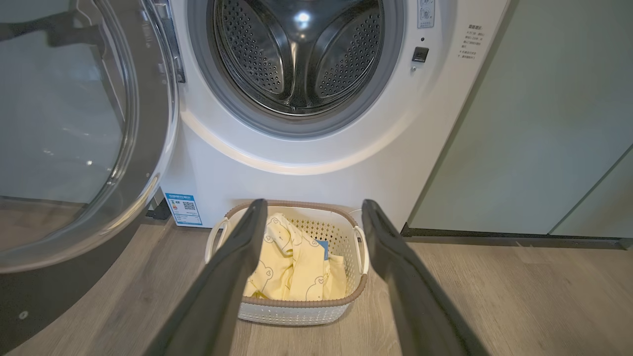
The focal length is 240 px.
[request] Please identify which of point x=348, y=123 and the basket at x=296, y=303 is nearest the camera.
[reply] The nearer one is the basket at x=296, y=303.
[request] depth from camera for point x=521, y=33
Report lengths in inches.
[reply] Roughly 13.7 in.
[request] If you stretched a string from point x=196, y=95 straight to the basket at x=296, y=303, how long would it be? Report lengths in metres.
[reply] approx 0.406 m
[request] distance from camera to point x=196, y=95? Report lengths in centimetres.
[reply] 43.8 cm.
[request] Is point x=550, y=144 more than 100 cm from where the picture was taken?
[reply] no
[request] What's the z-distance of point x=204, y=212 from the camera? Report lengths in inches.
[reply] It's 24.4 in away.
